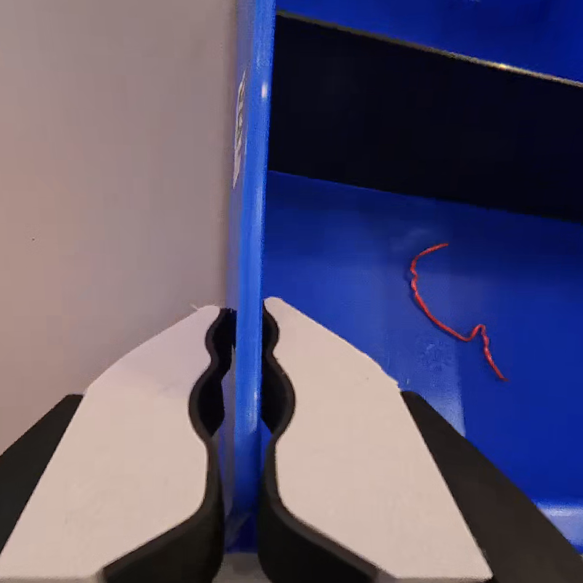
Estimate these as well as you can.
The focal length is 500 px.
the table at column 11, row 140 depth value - 7.9in
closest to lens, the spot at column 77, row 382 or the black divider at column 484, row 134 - The spot at column 77, row 382
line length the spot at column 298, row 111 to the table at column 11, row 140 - 4.6in
